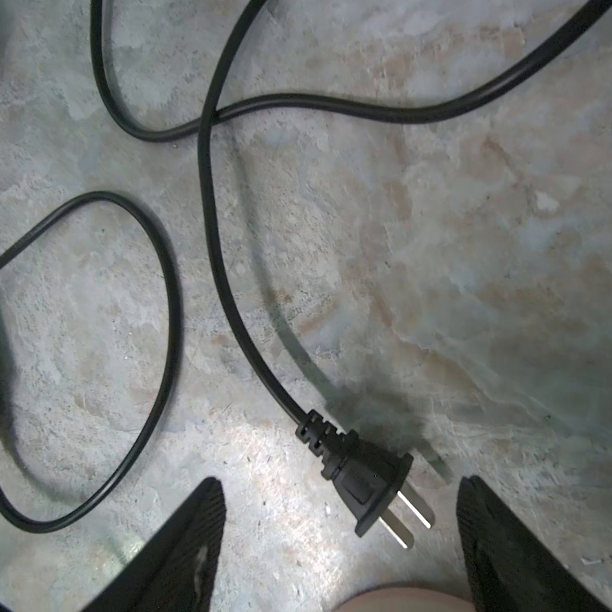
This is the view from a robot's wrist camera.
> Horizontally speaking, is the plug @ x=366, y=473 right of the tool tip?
yes
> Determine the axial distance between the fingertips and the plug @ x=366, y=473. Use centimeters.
1.6 centimeters
